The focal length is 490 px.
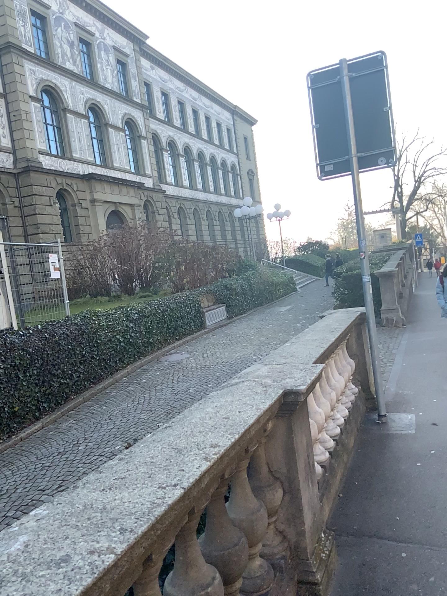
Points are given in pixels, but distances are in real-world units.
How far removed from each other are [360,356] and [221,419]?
3416 mm

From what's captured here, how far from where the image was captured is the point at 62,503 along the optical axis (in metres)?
1.17

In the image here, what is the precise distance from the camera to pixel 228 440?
156 centimetres

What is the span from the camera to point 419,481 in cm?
343

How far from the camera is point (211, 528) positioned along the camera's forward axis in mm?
1769

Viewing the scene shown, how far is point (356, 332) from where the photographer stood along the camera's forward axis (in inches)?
188

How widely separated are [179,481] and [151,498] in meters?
0.11

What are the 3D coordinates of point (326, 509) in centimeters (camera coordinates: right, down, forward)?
(62, 131, 297)

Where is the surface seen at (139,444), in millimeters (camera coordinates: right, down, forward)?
(-257, 475, 1531)

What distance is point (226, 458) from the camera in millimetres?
1672

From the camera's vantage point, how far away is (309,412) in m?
2.69

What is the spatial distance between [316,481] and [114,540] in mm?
2203

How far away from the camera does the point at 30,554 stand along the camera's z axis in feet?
3.14

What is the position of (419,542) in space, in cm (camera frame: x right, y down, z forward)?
(109, 139, 273)

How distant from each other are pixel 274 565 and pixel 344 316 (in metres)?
2.41

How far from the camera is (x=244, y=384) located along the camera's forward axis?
2221mm
